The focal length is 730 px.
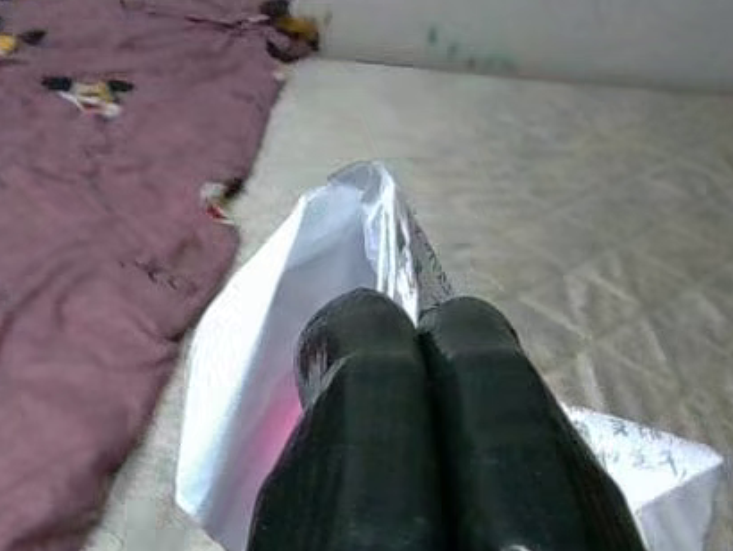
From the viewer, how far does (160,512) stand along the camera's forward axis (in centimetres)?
51.0

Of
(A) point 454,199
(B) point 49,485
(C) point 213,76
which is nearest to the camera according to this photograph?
(B) point 49,485

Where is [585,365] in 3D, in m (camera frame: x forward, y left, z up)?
(0.670, -0.200, -0.083)

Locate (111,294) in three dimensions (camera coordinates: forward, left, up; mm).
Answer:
(667, 235, -18)

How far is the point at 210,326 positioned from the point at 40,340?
558 mm

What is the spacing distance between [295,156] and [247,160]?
6.9 cm

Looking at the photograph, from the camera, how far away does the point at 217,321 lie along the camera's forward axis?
11.8 centimetres

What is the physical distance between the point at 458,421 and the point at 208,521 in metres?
0.055

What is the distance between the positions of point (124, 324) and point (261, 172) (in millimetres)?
337

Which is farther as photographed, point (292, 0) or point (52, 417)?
point (292, 0)

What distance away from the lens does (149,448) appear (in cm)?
55.4

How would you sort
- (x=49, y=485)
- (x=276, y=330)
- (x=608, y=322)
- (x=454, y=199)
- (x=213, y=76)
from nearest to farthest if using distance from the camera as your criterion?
1. (x=276, y=330)
2. (x=49, y=485)
3. (x=608, y=322)
4. (x=454, y=199)
5. (x=213, y=76)

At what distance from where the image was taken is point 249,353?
0.378ft

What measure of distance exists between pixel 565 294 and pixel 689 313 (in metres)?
0.125

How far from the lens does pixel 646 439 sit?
0.398ft

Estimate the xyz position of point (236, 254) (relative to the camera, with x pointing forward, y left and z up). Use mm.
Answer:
(767, 137, 21)

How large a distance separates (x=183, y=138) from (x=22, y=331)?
0.379 m

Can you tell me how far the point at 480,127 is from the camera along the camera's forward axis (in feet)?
3.520

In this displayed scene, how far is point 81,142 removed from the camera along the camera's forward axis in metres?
0.896

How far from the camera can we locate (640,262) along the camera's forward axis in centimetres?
81.9

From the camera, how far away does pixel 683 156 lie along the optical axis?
1043 mm

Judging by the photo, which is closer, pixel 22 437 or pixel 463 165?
pixel 22 437

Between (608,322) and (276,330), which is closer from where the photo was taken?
(276,330)
